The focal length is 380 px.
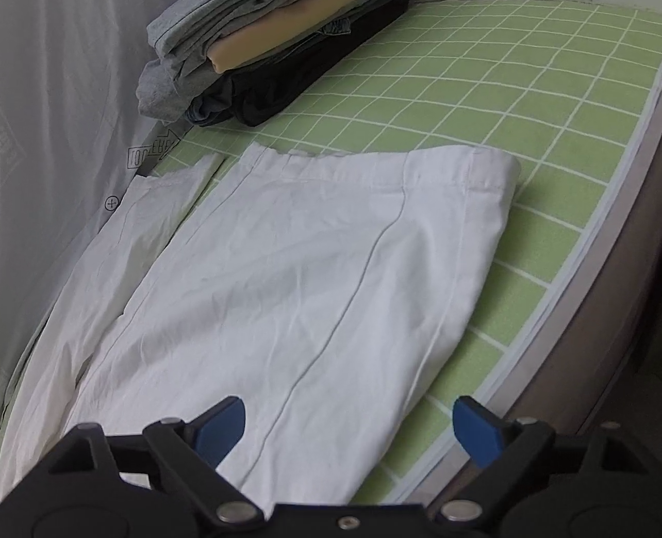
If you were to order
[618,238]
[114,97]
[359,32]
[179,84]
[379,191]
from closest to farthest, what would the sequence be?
[618,238], [379,191], [179,84], [359,32], [114,97]

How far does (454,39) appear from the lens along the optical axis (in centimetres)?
35.2

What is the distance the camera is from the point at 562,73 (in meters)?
0.240

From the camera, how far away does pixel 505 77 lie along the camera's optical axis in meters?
0.270

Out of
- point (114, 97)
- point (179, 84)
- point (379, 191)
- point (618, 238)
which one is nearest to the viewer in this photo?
point (618, 238)

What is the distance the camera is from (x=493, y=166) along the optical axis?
19.1cm

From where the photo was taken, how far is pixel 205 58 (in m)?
0.369

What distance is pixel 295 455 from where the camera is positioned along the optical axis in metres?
0.180

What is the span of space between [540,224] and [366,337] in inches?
4.39

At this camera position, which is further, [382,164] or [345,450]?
[382,164]

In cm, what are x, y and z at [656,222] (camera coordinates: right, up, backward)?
(19.8, 3.5, -17.3)

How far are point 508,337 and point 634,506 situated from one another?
0.410 feet

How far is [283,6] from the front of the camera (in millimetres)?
362

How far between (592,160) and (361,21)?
0.403 m

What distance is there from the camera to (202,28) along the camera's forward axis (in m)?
0.336

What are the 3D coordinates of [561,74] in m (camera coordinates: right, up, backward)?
(0.180, 0.163, -0.240)

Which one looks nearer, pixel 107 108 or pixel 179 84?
pixel 179 84

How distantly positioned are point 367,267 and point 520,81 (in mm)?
205

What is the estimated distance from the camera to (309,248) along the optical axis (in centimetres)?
25.5

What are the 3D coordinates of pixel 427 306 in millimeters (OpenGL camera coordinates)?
(48, -18, -187)

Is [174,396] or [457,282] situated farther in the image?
[174,396]

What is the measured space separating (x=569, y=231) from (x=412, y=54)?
29.6cm

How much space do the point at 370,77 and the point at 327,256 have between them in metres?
0.249
